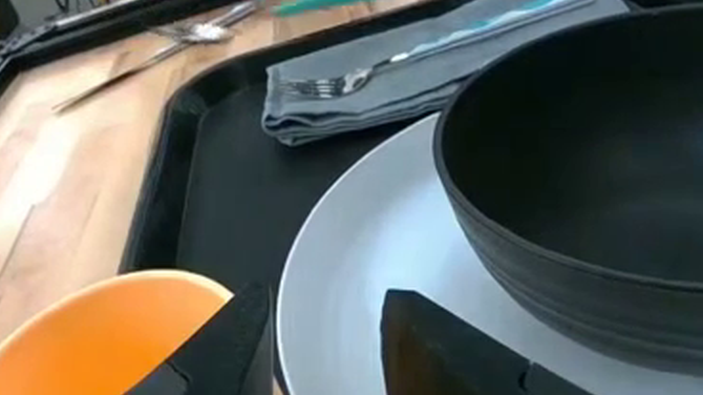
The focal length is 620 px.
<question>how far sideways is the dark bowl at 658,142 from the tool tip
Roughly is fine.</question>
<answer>150 mm right</answer>
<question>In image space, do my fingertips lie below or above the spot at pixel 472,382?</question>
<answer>above</answer>
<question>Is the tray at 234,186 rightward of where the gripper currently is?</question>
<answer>no</answer>
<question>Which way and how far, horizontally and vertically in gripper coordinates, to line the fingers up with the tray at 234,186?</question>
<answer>34 mm left and 65 mm down</answer>
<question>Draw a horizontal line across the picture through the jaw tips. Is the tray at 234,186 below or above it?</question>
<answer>above</answer>
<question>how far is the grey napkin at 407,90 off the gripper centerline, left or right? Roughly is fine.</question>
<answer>74 mm right</answer>
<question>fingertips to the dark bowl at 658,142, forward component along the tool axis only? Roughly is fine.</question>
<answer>152 mm</answer>
